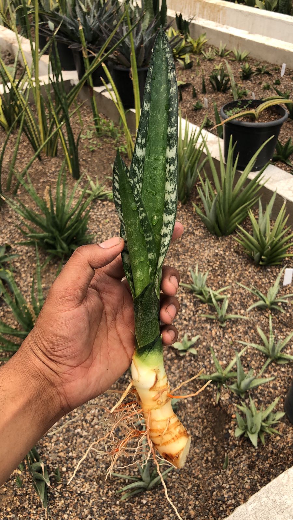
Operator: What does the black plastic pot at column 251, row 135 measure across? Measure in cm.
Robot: Just about 22.5 cm.
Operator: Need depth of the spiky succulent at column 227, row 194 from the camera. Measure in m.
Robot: Depth: 1.418 m.
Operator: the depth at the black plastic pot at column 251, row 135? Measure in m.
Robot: I'd say 1.581 m.
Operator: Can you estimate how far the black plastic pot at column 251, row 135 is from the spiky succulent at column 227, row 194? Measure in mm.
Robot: Around 278 mm, point to point.
